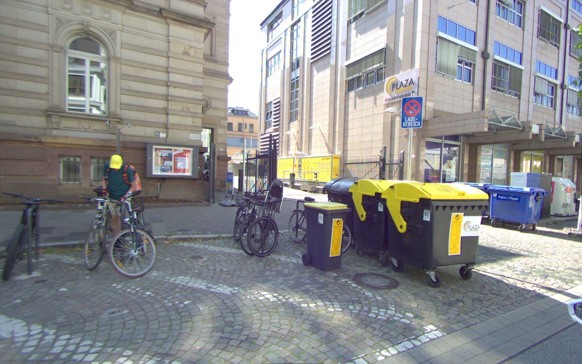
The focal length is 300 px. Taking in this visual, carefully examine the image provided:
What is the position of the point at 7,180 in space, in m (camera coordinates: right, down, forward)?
(-8.44, -0.09, 8.80)

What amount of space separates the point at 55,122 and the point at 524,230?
14.7m

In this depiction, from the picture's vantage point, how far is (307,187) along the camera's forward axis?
20.3 m

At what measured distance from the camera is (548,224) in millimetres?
10104

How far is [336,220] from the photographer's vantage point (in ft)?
16.2

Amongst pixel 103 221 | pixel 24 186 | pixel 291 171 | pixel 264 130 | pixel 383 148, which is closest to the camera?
pixel 103 221

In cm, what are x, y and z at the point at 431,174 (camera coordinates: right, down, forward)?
(826, -54, 1780)

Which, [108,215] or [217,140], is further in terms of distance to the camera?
[217,140]

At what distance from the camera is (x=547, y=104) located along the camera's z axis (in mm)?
22801

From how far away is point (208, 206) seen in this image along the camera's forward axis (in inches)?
390

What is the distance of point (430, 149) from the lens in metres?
17.8

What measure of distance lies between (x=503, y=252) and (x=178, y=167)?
1005 centimetres

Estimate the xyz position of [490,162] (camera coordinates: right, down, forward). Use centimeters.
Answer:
(1326, -139, 2010)

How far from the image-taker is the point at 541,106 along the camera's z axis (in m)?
22.2

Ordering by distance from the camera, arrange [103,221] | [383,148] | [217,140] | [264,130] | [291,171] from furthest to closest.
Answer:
[264,130] → [291,171] → [217,140] → [383,148] → [103,221]

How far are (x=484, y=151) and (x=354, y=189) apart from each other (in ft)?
59.6

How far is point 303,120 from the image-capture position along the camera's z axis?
25.0m

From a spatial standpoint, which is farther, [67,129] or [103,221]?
[67,129]

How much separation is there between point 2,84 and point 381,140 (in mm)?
16189

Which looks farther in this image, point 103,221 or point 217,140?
point 217,140

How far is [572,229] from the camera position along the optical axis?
8.93 metres

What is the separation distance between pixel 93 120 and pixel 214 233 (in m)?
6.54

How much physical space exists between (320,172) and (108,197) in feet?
56.0
